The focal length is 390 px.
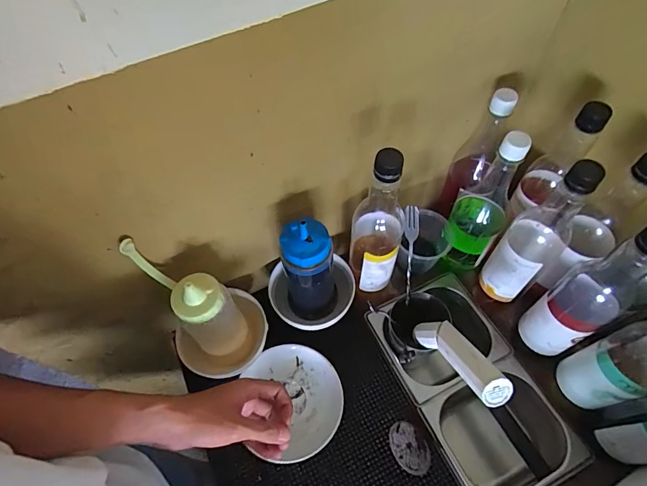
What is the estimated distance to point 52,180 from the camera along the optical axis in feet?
1.09

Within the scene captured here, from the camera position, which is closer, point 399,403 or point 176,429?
point 176,429

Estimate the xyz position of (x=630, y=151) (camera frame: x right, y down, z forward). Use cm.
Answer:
(36.8, -10.9, 46.3)

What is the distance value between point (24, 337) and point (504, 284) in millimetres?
626

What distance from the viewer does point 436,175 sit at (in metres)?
0.63

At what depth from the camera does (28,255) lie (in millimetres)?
378

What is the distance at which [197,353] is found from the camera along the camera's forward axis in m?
0.53

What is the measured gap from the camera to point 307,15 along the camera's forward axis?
33.1 cm

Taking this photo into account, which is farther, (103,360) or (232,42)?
(103,360)

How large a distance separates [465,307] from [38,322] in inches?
23.42

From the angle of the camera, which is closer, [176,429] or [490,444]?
[176,429]

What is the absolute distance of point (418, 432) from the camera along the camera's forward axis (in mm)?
526

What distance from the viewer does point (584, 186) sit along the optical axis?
393 millimetres

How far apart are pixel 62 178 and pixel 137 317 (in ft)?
0.84

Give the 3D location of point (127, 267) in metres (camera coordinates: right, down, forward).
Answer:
(-0.229, 0.028, 0.451)

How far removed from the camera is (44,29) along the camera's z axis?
249mm

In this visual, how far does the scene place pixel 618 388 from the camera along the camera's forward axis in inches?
17.01

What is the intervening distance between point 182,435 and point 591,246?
1.695ft

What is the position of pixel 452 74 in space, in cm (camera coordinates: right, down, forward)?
(15.8, -20.7, 47.3)

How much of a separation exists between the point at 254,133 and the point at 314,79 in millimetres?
82

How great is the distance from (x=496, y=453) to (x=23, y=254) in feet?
2.23

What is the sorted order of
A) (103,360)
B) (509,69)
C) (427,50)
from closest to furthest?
(427,50) < (509,69) < (103,360)

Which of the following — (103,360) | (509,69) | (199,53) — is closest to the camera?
(199,53)
